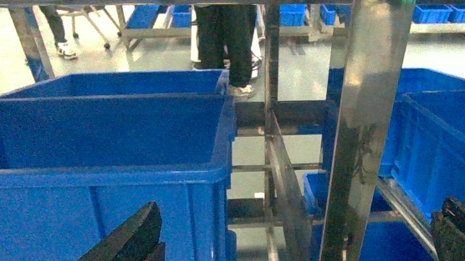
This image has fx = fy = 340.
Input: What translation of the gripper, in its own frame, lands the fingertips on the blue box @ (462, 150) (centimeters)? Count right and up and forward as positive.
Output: [+24.2, -17.7, +28.5]
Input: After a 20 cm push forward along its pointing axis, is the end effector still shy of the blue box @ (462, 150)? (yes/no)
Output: yes
